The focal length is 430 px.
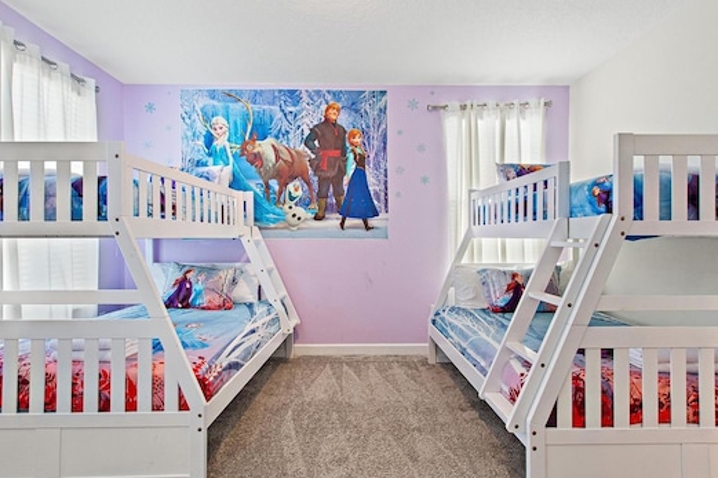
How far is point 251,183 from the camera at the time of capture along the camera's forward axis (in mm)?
3374

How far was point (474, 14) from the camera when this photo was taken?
2.33 m

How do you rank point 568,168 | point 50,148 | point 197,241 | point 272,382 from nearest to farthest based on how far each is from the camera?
point 50,148 → point 568,168 → point 272,382 → point 197,241

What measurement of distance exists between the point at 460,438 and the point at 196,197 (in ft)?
5.85

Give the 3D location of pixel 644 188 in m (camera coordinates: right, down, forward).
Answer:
(0.95, -0.17, 1.43)

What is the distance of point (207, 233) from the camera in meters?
2.32

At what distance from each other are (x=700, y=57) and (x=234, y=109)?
2.98 meters

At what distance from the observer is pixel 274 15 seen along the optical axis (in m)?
2.34

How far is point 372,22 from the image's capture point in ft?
7.89

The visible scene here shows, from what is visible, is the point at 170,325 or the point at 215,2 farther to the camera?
the point at 215,2

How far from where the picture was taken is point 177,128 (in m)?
3.37

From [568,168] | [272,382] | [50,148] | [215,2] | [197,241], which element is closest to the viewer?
[50,148]

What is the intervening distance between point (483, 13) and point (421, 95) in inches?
42.9

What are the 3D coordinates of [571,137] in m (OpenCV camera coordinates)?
(1.69, -0.82, 3.41)

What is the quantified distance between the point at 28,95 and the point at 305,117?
69.4 inches

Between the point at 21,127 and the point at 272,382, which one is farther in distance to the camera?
the point at 272,382

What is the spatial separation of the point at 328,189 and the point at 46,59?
1946mm

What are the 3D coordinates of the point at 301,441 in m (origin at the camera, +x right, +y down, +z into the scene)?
(-0.27, 0.95, 2.02)

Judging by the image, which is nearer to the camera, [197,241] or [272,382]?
[272,382]

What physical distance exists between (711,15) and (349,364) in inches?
115

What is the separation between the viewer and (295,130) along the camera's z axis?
3.38m

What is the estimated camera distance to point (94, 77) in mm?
2963

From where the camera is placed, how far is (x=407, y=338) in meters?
3.44
